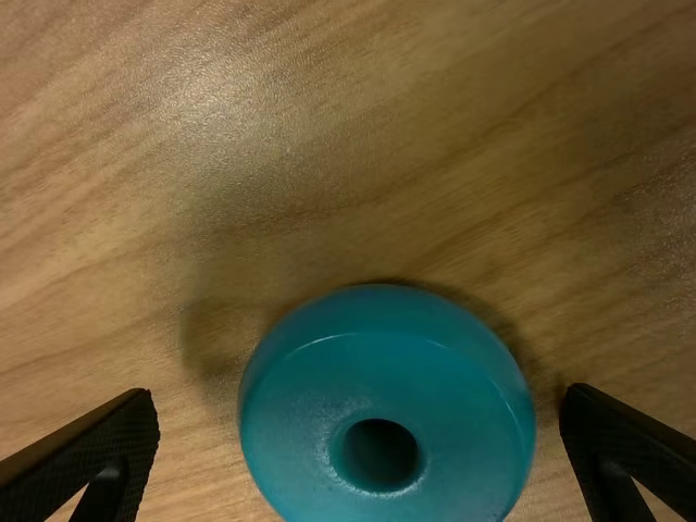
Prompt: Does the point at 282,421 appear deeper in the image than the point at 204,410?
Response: no

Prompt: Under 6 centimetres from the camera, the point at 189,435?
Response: no

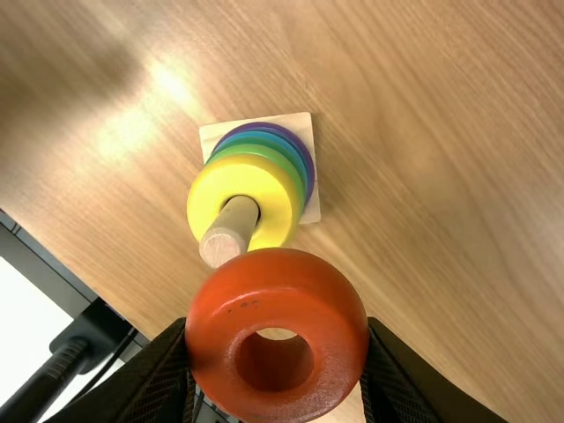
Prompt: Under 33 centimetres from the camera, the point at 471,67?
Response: yes

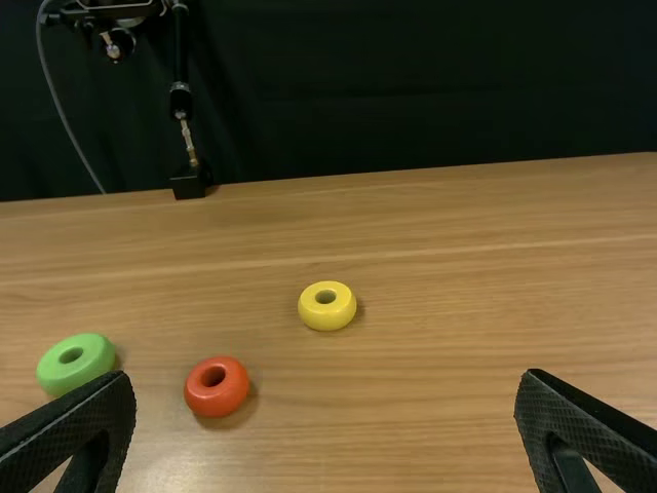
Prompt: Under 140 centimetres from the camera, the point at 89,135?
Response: yes

